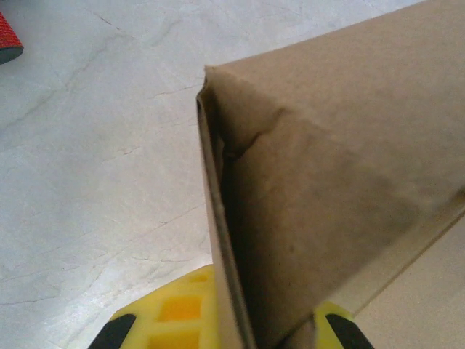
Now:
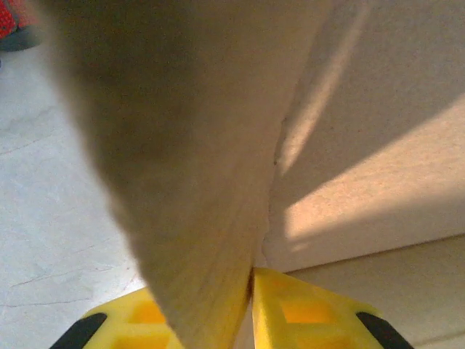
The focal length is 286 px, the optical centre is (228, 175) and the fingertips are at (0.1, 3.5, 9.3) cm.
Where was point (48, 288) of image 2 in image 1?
[15, 288]
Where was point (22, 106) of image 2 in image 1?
out of view
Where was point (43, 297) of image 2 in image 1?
[11, 297]
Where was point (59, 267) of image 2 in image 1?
[26, 268]
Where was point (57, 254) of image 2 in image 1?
[25, 256]
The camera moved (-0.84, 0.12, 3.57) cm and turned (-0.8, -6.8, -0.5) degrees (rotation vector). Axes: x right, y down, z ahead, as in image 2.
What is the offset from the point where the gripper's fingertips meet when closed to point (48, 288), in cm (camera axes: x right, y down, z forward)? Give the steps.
Same point in image 1: (15, 288)
Lens distortion: small
Without the rotation = (15, 288) rotated by (0.8, 6.8, 0.5) degrees = (64, 274)
Shift in x = 64 − 48 = 16 px
Pixels from centre = 64 − 228 = -164 px
Depth = (focal length × move right − pixels from centre × move ahead) ÷ shift = (286 × (-0.84) − (-164) × 3.57) ÷ 16 = (-240.24 − (-585.48)) ÷ 16 = 345.24 ÷ 16 = 21.6 cm
Right of the camera ≈ -13.8 cm
Down from the camera ≈ 8.6 cm
Offset = (right, down, depth) − fingertips = (-13.8, 8.6, 21.6) − (0.1, 3.5, 9.3) = (-13.9, 5.1, 12.3) cm
Is that point where the fingertips would close? no
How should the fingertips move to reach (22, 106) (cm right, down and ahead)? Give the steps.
Same point in image 1: out of view, so can't triangulate
Depth ≈ 20.1 cm
Right of the camera ≈ -14.7 cm
Down from the camera ≈ -4.9 cm
Offset = (right, down, depth) − fingertips = (-14.7, -4.9, 20.1) − (0.1, 3.5, 9.3) = (-14.8, -8.4, 10.8) cm
Is that point where the fingertips would close? no
